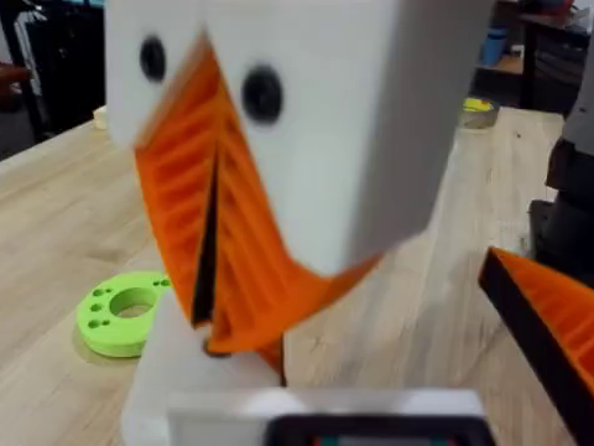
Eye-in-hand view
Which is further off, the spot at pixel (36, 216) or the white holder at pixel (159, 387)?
The spot at pixel (36, 216).

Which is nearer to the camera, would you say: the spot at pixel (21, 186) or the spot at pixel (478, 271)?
The spot at pixel (478, 271).

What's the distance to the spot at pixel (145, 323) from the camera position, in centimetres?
35.1 centimetres.

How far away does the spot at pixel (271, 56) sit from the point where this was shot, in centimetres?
8.9 centimetres.

